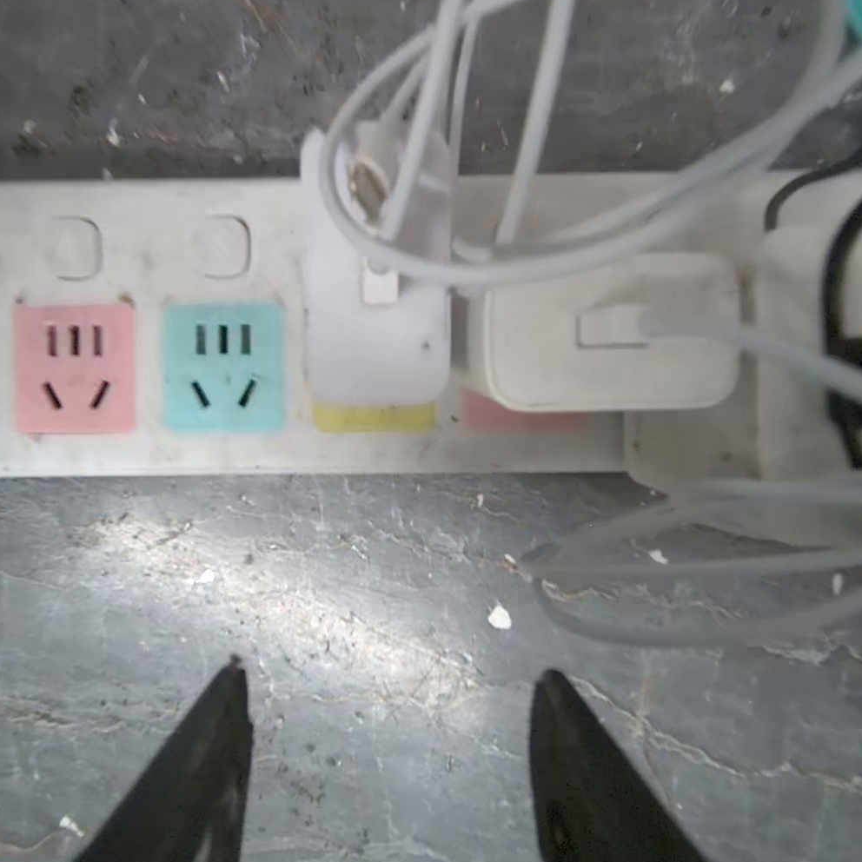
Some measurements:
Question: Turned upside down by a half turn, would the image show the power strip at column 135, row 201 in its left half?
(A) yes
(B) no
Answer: B

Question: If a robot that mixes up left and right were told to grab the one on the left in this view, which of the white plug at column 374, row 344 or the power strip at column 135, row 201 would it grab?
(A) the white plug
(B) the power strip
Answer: A

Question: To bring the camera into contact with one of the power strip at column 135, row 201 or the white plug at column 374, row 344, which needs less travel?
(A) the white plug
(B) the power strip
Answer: A

